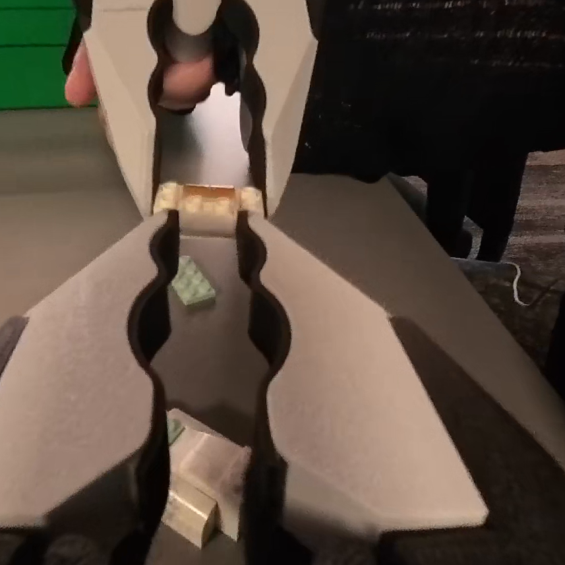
So how far away from us is the spot at (202, 150) in this picture? A rough figure will do.
Answer:
About 38 cm
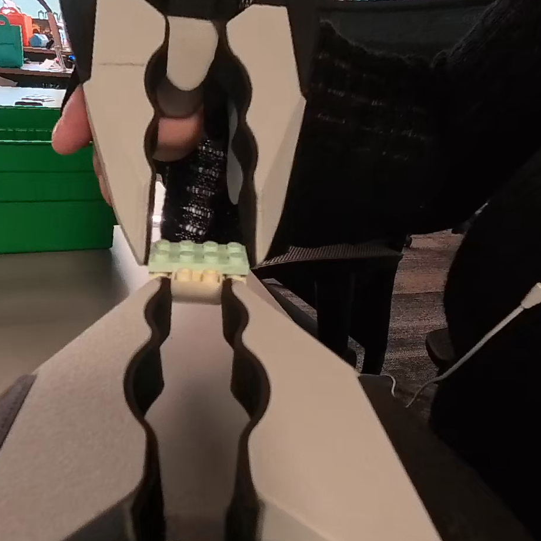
So how far away from us is the spot at (11, 13) in this picture? A rough figure will do.
Answer:
About 415 cm
